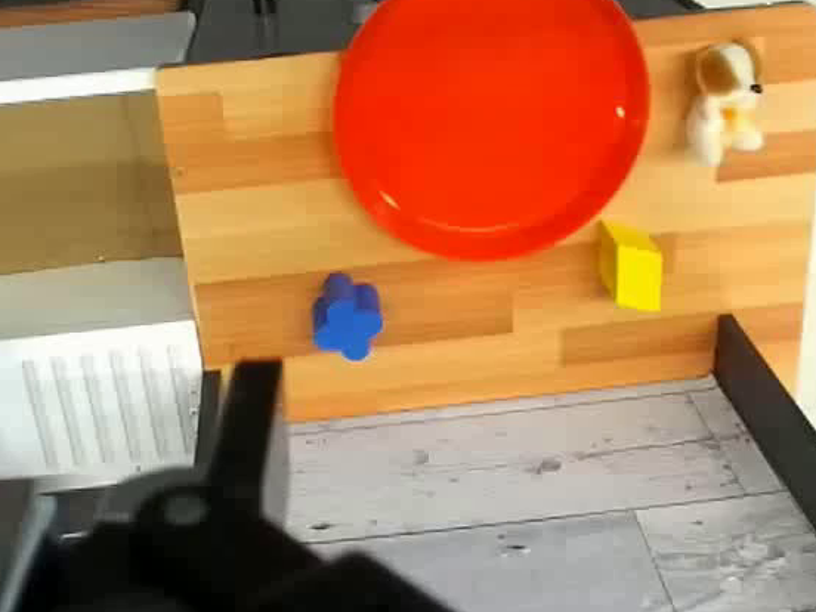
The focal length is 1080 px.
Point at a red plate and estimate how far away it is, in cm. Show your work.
Location: (495, 83)
Edge pixels: (334, 106), (648, 106)
Size in the image = 648 − 334 = 314 px
Physical size ≈ 17.8 cm
Distance from the camera = focal length × physical size ÷ size in the image = 1080 × 17.8 ÷ 314 = 61.2 cm
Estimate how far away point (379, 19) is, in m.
0.594
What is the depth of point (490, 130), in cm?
62.6
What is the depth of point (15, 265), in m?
0.749
